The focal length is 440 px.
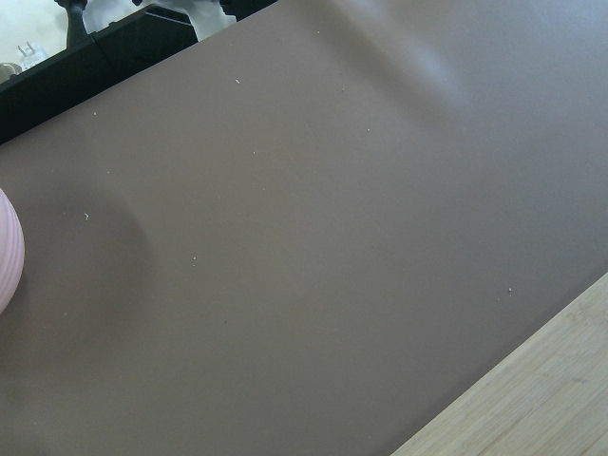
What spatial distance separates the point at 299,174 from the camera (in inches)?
17.94

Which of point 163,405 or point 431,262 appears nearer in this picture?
point 163,405

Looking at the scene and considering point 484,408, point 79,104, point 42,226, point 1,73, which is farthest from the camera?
point 1,73

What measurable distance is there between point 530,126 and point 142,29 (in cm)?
43.3

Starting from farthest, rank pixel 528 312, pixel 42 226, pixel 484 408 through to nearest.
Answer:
1. pixel 42 226
2. pixel 528 312
3. pixel 484 408

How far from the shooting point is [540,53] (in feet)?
1.65

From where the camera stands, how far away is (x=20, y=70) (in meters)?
0.57

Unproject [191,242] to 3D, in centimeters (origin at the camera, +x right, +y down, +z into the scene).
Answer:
(-11.0, 1.2, 43.2)

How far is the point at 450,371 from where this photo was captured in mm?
385

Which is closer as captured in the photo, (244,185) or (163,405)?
(163,405)

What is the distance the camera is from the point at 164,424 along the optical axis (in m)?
0.38

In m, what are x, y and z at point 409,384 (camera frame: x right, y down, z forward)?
(0.091, 0.133, 0.382)

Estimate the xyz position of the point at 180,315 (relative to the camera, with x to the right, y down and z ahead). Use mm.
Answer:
(-114, 79, 407)

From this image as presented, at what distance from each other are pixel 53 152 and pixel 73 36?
0.837 ft

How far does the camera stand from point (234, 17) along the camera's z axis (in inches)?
24.49

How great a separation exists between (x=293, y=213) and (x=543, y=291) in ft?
0.81

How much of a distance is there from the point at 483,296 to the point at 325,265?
0.15 metres

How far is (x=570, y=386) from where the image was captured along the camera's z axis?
1.203 feet

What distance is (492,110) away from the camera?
0.48 metres

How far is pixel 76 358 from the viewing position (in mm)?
396

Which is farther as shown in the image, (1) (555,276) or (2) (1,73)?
(2) (1,73)

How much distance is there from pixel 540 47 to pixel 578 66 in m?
0.05

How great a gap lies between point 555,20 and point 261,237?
1.416 ft
